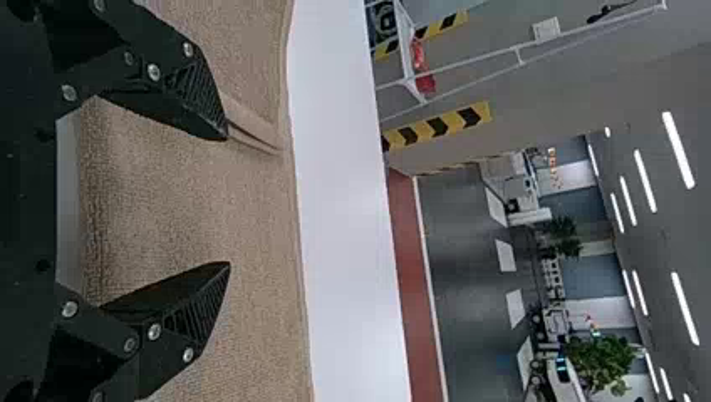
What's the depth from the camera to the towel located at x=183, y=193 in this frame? 0.22 meters
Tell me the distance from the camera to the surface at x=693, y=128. 4.49 meters
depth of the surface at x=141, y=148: 0.20 meters
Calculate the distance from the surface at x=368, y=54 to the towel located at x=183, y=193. 0.41 meters
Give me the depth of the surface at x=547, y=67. 1.89 meters
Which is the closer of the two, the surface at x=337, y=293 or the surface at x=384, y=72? The surface at x=337, y=293
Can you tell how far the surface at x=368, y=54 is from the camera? 0.55 meters
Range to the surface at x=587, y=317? 12.22 meters
